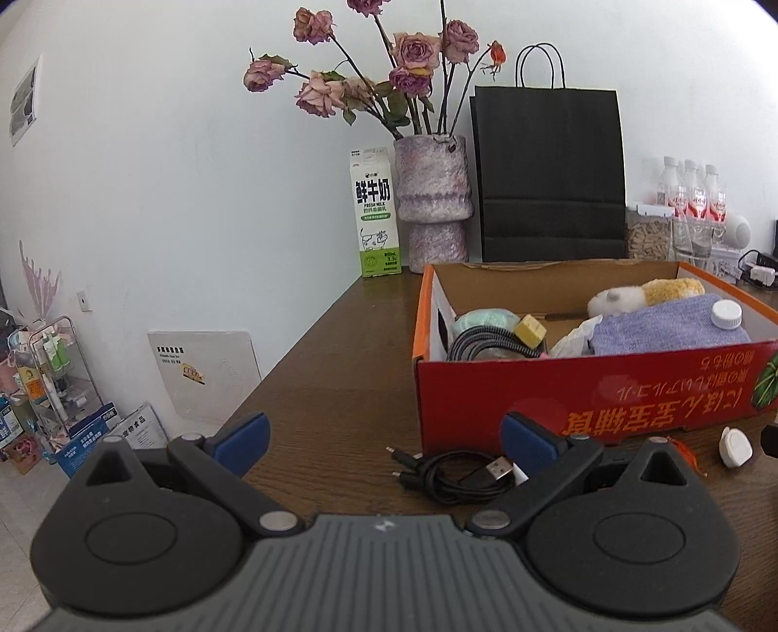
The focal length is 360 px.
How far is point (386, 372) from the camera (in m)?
0.332
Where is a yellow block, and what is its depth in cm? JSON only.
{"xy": [530, 331], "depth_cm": 25.4}
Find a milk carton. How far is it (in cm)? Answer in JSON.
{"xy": [375, 214], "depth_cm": 61.8}
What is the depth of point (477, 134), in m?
0.523
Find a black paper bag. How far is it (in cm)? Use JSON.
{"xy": [550, 170], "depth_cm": 51.4}
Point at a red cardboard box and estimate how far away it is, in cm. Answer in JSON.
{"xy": [632, 384], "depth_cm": 17.3}
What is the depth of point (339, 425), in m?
0.264
